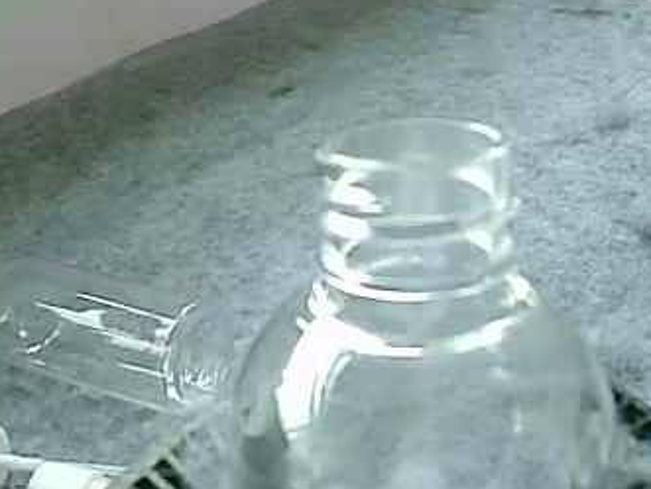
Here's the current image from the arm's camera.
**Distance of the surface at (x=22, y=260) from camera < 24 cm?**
no

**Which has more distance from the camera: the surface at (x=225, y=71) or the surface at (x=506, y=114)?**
the surface at (x=225, y=71)

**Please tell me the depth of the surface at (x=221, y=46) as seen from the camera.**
approx. 63.3 cm

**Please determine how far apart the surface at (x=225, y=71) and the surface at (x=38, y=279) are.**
approx. 24.2 cm

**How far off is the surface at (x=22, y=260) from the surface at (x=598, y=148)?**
approx. 29.2 cm

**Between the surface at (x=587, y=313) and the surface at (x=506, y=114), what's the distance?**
approx. 19.0 cm

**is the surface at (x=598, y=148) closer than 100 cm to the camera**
yes

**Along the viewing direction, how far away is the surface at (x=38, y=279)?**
approx. 39.5 cm

